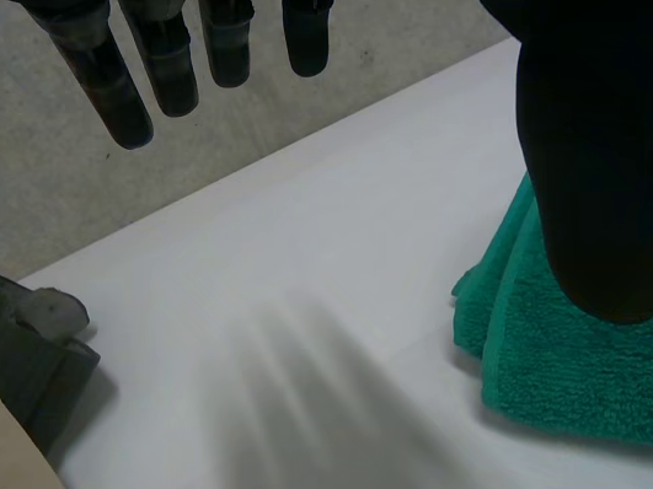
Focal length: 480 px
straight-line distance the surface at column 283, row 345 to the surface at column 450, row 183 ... 211 mm
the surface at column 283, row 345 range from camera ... 303 mm
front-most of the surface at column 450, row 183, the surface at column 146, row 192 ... the surface at column 450, row 183
